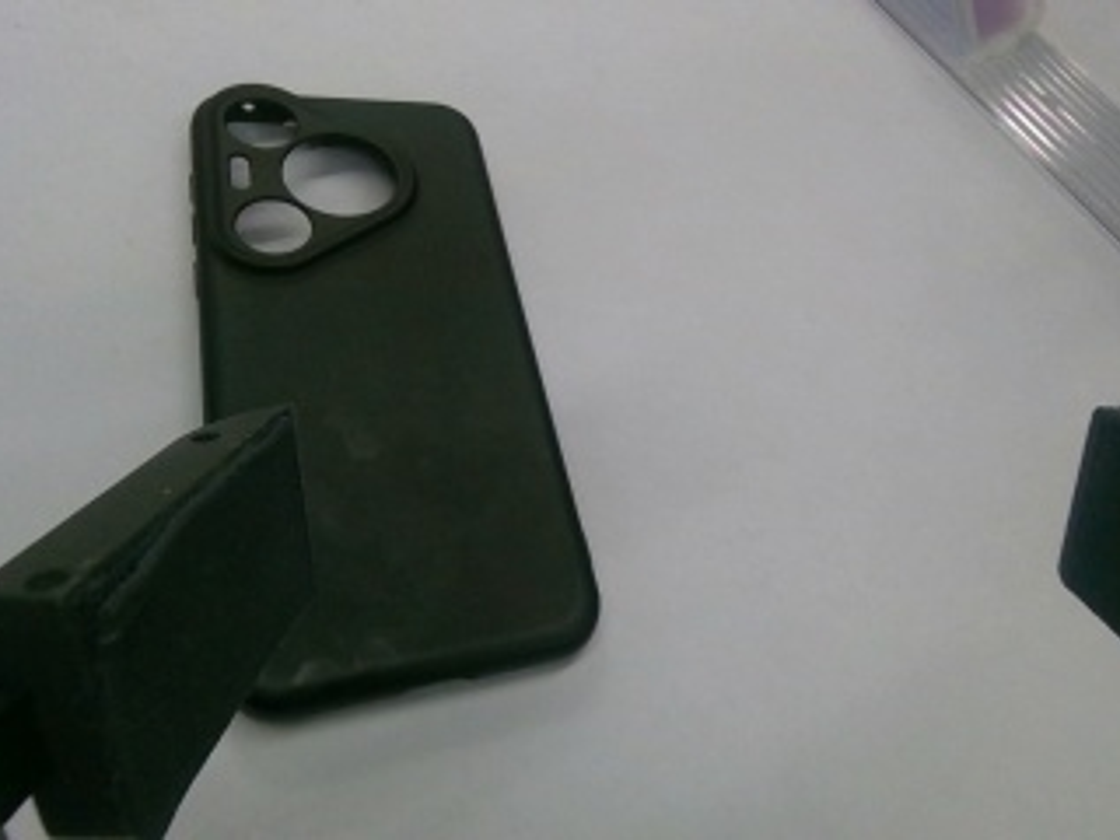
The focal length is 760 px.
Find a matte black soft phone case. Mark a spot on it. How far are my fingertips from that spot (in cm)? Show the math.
Where the fingertips would meet: pixel (674, 463), depth ≈ 11.2 cm
Matte black soft phone case: pixel (362, 327), depth ≈ 18.2 cm
Forward = object depth - fingertip depth = 18.2 - 11.2 = 7.0 cm
Right of the fingertips ≈ -6.8 cm
Down from the fingertips ≈ -2.9 cm
Straight-line distance = sqrt(forward^2 + right^2 + down^2) = sqrt(7.0^2 + (-6.8)^2 + (-2.9)^2) = 10.2 cm
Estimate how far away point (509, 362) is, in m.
0.189
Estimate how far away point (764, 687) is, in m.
0.179
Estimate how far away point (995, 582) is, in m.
0.214
